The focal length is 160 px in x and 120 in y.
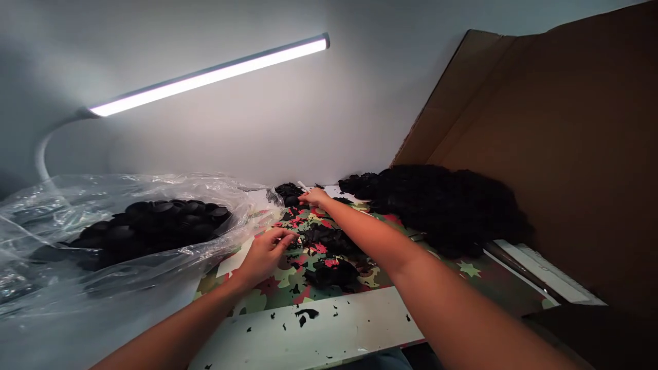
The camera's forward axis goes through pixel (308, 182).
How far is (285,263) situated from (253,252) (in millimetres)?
96

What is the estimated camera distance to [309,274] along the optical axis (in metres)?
0.29

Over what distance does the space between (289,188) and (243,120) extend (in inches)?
14.95

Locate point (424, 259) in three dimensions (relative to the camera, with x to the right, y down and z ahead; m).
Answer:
(0.153, 0.136, 0.212)

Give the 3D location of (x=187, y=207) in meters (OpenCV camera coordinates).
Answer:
(-0.252, 0.071, 0.331)

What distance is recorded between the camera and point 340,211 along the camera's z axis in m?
0.35

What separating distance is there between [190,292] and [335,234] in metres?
0.30

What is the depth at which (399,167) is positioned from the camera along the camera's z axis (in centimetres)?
61.2

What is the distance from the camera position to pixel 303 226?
0.42 metres

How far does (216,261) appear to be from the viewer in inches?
12.30

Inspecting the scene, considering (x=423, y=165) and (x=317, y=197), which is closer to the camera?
(x=317, y=197)

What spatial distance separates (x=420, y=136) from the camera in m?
0.52

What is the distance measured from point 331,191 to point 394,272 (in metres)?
0.39

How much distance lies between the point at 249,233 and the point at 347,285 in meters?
0.25

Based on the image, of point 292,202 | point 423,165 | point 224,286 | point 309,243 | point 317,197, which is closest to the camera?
point 224,286

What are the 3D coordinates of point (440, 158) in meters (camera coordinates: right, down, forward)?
(0.443, -0.103, 0.542)

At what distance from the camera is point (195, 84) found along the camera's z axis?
237mm

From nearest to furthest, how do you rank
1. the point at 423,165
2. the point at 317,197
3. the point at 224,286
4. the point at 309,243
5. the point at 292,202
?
the point at 224,286 → the point at 309,243 → the point at 317,197 → the point at 292,202 → the point at 423,165

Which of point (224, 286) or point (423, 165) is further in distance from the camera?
point (423, 165)

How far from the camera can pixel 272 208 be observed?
19.15 inches

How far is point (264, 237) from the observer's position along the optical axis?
0.29m

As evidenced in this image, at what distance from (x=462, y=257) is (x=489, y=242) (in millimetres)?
92
